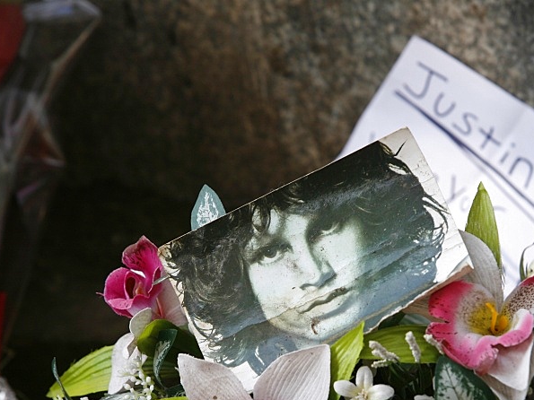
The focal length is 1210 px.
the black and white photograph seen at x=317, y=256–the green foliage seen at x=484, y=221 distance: 9 cm.
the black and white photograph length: 15 cm.
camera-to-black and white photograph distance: 64 cm.
